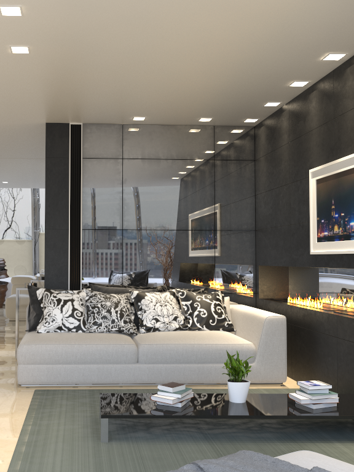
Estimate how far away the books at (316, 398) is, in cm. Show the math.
Endpoints: (288, 396), (338, 402)
Physical size ~ 36.0 cm
Apparent size = sqrt((338 - 288)**2 + (402 - 396)**2) = 50 px
Focal length ~ 550 px
Depth = focal length * physical size / apparent size = 550 * 36.0 / 50 = 396.0 cm
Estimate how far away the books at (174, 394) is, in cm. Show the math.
Endpoints: (151, 396), (193, 396)
Physical size ~ 30.4 cm
Apparent size = 193 - 151 = 42 px
Depth = focal length * physical size / apparent size = 550 * 30.4 / 42 = 398.1 cm
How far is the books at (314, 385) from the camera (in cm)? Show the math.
Endpoints: (297, 384), (331, 384)
Physical size ~ 24.1 cm
Apparent size = 331 - 297 = 34 px
Depth = focal length * physical size / apparent size = 550 * 24.1 / 34 = 389.9 cm
